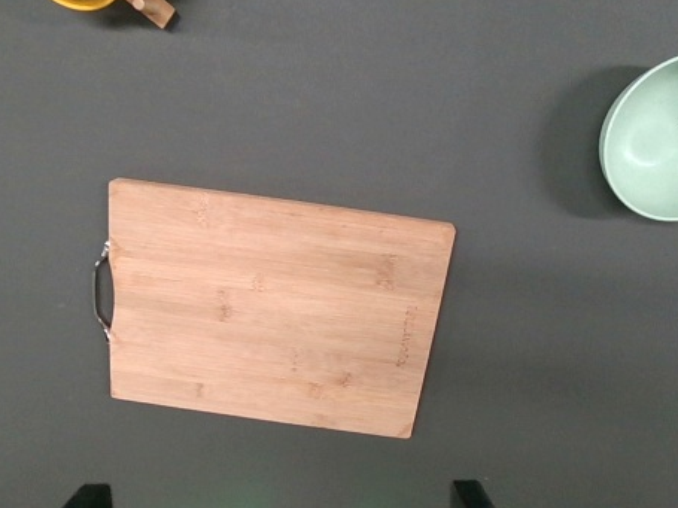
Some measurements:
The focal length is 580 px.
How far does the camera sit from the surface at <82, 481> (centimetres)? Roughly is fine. 65
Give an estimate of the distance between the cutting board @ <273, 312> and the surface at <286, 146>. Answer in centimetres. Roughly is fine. 16
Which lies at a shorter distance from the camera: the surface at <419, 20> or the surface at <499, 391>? surface at <419, 20>
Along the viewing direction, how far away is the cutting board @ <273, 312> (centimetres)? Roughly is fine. 58
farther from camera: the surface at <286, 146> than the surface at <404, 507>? No.
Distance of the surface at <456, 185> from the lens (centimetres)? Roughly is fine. 55
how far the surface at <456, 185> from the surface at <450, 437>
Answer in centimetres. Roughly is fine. 28
